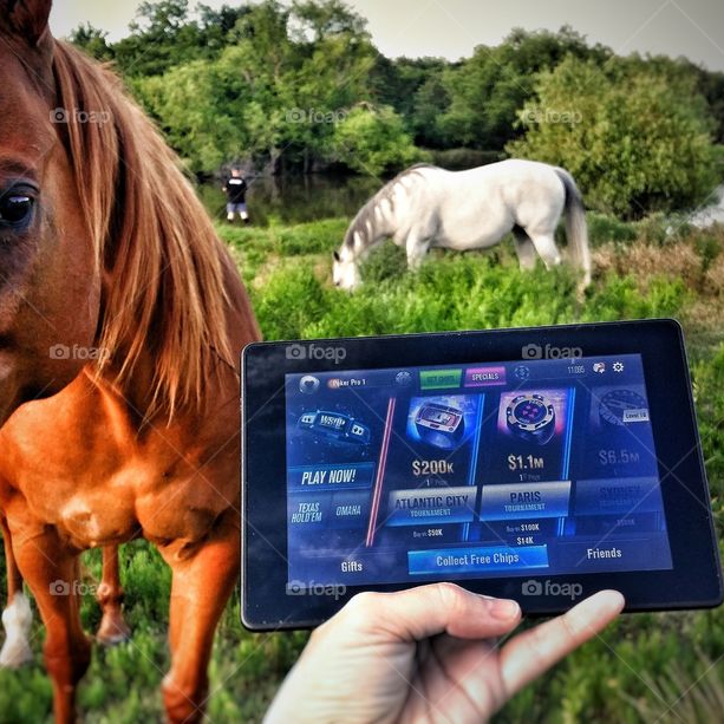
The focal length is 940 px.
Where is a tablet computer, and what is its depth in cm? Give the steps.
Position in the image: (475, 469)
Edge pixels: (245, 476), (702, 465)
Size in the image = sqrt((702 - 245)^2 + (476 - 465)^2) = 457 px
True size ≈ 18.9 cm
Distance from the camera = focal length * true size / size in the image = 940 * 18.9 / 457 = 38.9 cm
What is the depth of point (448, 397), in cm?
39.6
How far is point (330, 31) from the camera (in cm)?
52.2
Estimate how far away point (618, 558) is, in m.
0.375
